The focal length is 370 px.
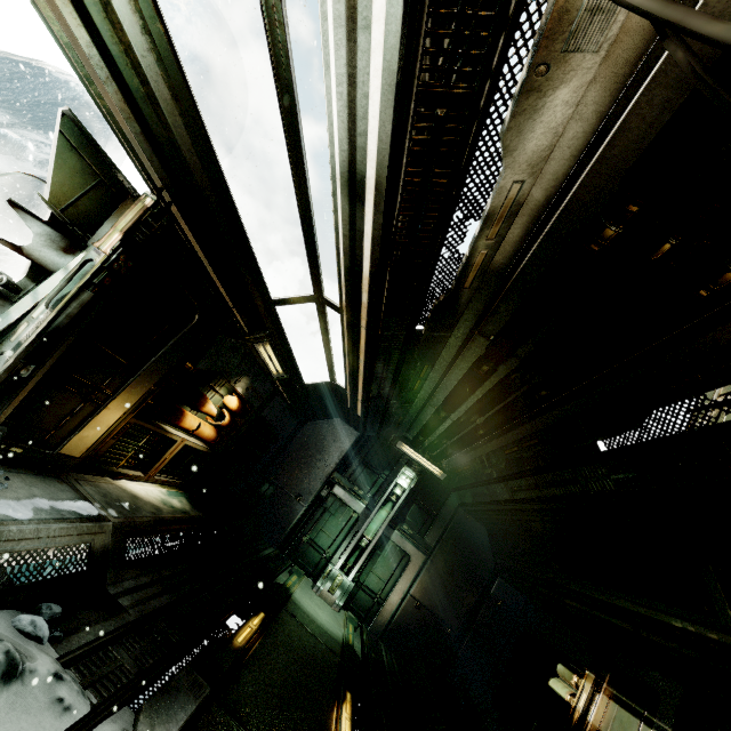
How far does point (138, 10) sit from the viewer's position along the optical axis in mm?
2104

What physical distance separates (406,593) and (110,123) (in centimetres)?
1124

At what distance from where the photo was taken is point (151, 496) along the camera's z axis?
18.3ft

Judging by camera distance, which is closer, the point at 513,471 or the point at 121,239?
the point at 121,239

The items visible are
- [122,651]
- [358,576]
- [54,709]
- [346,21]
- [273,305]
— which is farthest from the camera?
[358,576]

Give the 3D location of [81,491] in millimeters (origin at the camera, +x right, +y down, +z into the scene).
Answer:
(-3209, 1427, 4133)

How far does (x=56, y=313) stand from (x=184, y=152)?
163 cm

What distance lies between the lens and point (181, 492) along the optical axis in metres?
6.83

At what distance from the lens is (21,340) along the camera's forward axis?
285 cm

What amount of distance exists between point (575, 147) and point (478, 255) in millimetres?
1186

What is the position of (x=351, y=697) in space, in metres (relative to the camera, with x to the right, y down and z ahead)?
(-0.21, 4.93, 5.43)

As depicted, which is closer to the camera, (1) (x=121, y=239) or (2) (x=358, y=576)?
(1) (x=121, y=239)

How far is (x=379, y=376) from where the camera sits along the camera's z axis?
657cm

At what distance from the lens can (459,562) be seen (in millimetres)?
10305

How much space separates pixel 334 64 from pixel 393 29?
1.65 ft

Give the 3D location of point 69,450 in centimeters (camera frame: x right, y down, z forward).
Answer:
(-325, 93, 401)

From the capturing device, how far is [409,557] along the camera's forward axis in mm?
10336

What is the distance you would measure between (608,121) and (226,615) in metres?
6.61

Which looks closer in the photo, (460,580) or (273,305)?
(273,305)

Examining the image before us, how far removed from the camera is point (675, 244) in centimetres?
246

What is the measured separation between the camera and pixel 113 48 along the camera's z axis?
2244mm

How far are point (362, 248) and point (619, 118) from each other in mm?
2093

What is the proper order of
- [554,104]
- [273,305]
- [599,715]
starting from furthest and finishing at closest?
1. [599,715]
2. [273,305]
3. [554,104]
